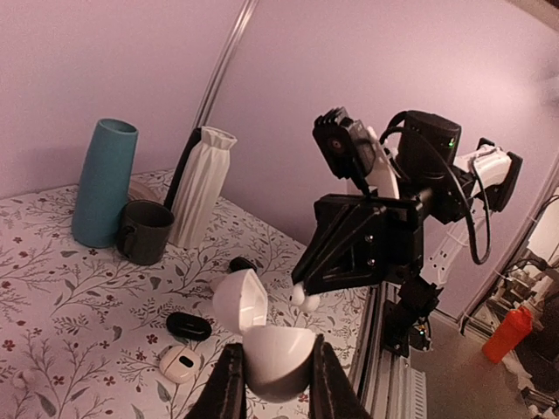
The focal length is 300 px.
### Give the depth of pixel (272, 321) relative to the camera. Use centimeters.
49.7 centimeters

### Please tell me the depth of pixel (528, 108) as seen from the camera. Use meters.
0.574 meters

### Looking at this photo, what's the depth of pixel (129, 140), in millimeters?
411 millimeters

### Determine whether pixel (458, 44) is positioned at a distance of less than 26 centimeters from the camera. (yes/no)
no

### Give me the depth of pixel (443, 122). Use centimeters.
25.8 centimeters

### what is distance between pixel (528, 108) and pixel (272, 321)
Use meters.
0.833 meters

